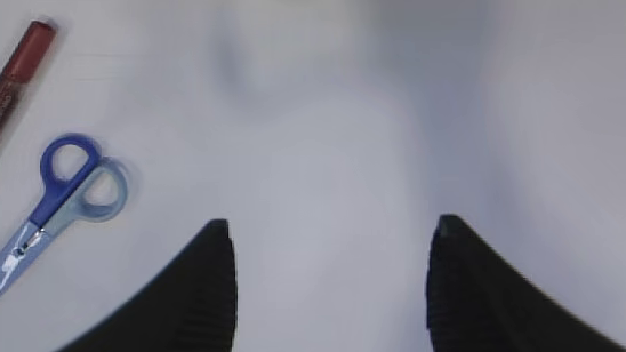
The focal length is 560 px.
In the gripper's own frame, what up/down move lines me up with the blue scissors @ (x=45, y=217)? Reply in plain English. The TCP, moving up or down in the gripper's frame to center on the blue scissors @ (x=45, y=217), needs to go 110 mm down.
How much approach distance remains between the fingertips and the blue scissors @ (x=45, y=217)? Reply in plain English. The gripper's remaining advance to be level with the blue scissors @ (x=45, y=217) is 169 mm.
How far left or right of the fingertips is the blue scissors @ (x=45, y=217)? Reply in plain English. To be in line with the blue scissors @ (x=45, y=217), the fingertips should slide 155 mm left.
